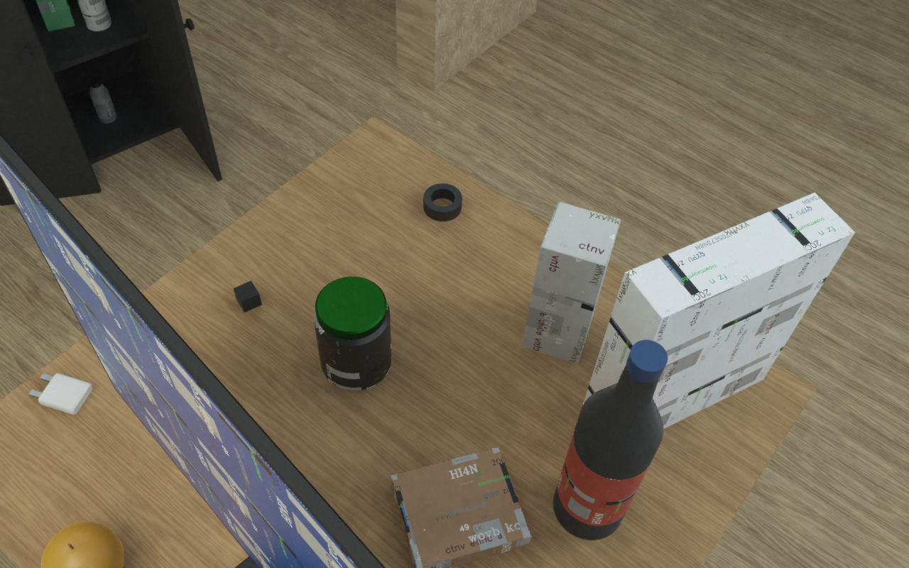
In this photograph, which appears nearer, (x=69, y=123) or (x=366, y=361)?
(x=366, y=361)

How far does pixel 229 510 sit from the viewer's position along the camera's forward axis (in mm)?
698

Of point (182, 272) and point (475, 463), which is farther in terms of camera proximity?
point (182, 272)

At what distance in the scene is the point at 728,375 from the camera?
0.967 m

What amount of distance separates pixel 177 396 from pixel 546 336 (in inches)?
21.33

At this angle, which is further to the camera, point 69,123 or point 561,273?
point 69,123

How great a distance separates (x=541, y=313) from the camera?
991 mm

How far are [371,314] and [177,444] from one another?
0.275 meters

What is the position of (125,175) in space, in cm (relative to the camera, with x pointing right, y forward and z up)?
(-90.4, 241.0, 29.7)

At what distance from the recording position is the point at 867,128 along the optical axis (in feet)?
8.668

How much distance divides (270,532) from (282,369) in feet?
1.498

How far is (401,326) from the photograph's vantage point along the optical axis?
1.068 meters

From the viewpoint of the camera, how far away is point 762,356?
3.187 feet

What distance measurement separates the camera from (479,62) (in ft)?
9.042

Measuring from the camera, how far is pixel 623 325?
0.825 meters

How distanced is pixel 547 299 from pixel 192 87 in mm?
1481

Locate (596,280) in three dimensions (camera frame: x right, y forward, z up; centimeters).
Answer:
(14.8, 91.3, 0.4)
